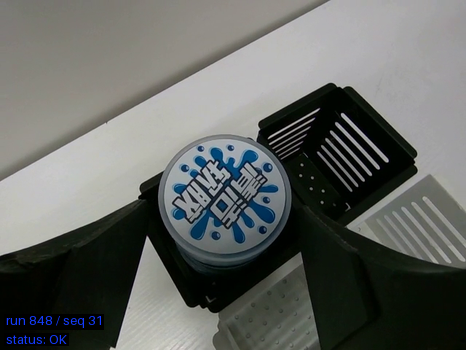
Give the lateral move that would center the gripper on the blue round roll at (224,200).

right: 0.002 m

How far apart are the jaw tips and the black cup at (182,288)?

0.047 m

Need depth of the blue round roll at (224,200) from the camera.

0.136 m

